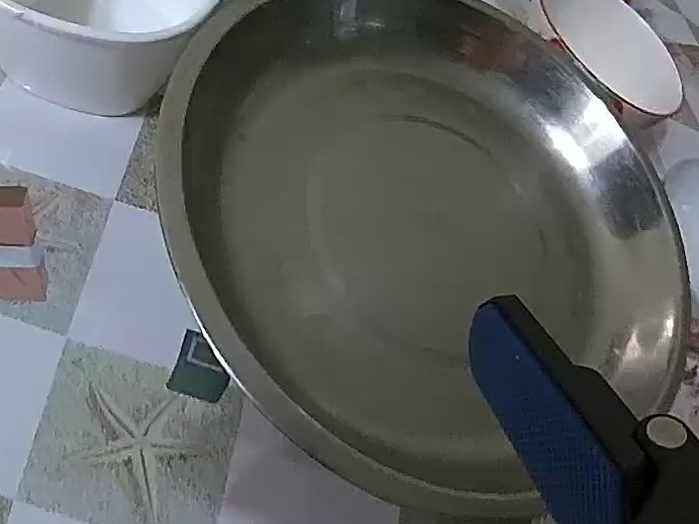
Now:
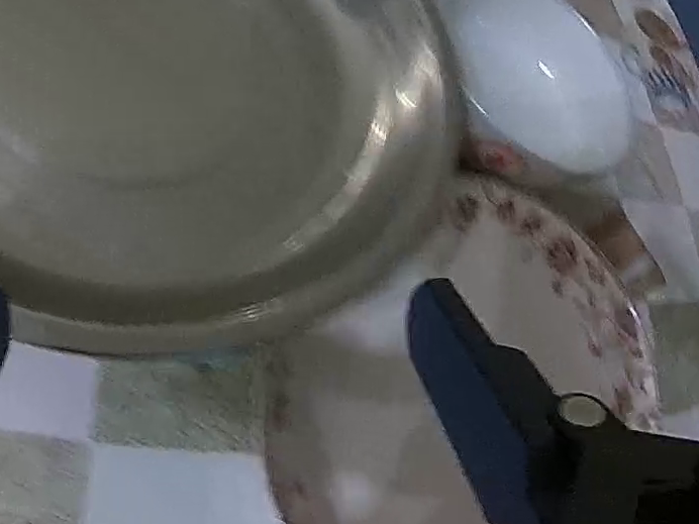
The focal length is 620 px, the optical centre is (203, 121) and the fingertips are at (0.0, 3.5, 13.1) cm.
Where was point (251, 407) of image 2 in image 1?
out of view
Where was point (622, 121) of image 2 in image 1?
out of view
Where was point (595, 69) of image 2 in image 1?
out of view
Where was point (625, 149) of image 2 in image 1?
out of view
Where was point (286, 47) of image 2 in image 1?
[563, 245]
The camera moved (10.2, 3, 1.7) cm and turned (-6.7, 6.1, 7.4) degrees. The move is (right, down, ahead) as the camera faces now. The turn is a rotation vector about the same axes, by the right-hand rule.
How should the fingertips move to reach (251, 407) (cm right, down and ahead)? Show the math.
Match in image 1: out of view, so can't triangulate
Estimated depth ≈ 19.4 cm
Right of the camera ≈ 1.6 cm
Down from the camera ≈ 9.7 cm
Offset = (right, down, depth) - fingertips = (1.6, 9.7, 19.4) - (0.0, 3.5, 13.1) = (1.6, 6.2, 6.3) cm
Is that point where the fingertips would close? no
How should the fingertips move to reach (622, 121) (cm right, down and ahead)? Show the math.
Match in image 1: out of view, so can't triangulate
Estimated depth ≈ 23.9 cm
Right of the camera ≈ 19.4 cm
Down from the camera ≈ 0.0 cm
Offset = (right, down, depth) - fingertips = (19.4, 0.0, 23.9) - (0.0, 3.5, 13.1) = (19.4, -3.5, 10.8) cm
Is that point where the fingertips would close? no
